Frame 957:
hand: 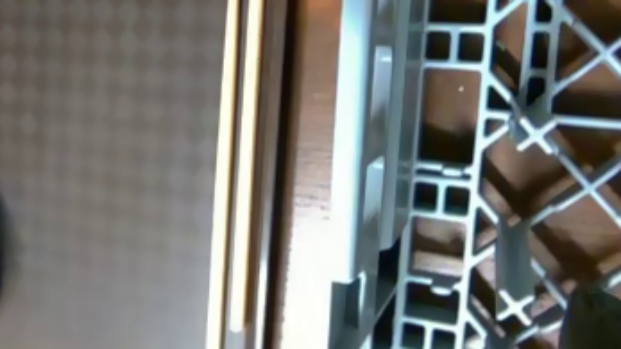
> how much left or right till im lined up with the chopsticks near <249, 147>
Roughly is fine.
12 mm to the left
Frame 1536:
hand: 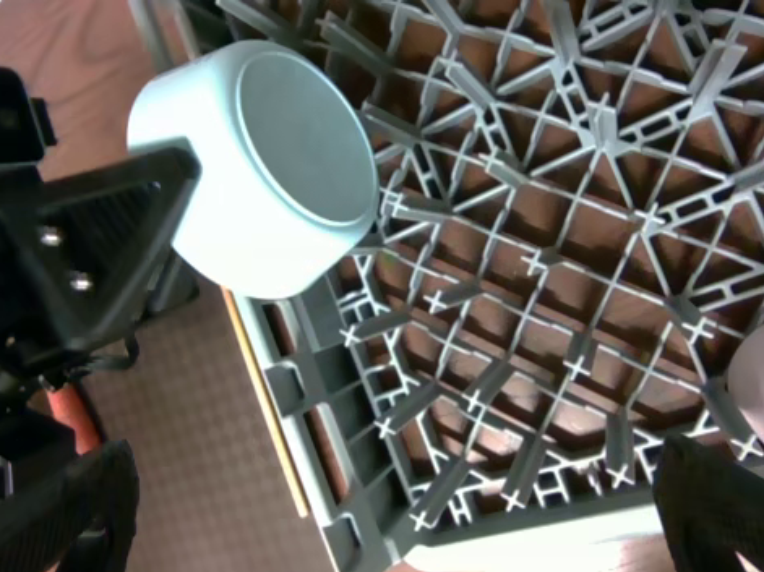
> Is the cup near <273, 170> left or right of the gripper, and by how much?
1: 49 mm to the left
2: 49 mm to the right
1
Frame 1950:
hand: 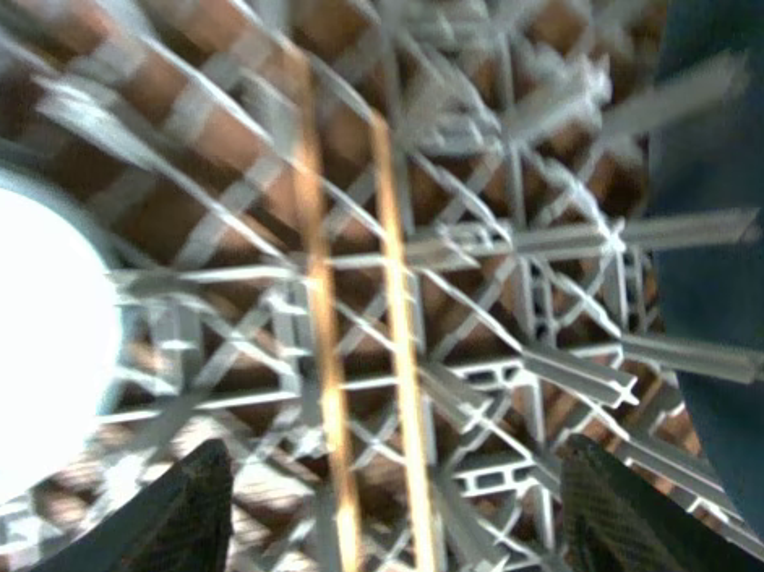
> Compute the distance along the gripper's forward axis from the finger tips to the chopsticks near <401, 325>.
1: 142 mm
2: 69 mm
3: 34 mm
1
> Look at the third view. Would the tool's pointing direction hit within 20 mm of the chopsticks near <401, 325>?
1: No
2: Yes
1
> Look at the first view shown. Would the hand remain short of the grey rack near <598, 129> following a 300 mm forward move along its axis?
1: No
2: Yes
1
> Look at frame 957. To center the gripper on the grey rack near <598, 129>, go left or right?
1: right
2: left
1
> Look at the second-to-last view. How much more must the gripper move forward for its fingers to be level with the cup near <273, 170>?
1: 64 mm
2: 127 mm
2
